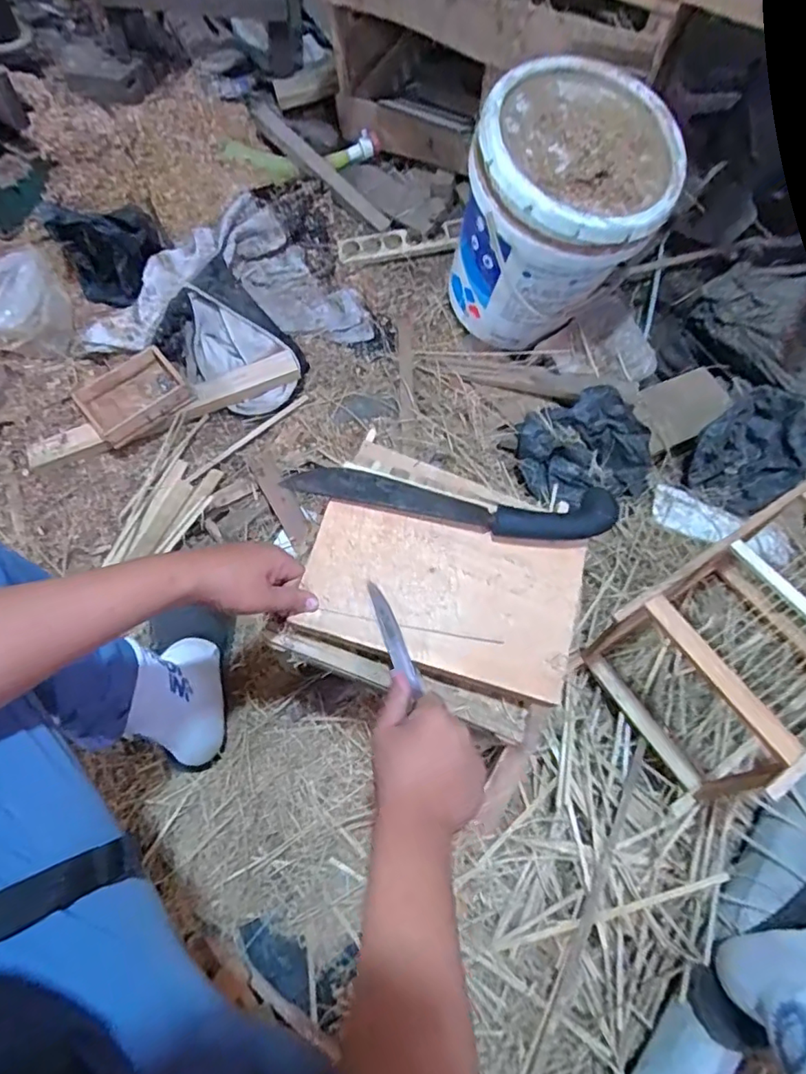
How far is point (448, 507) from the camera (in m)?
0.58
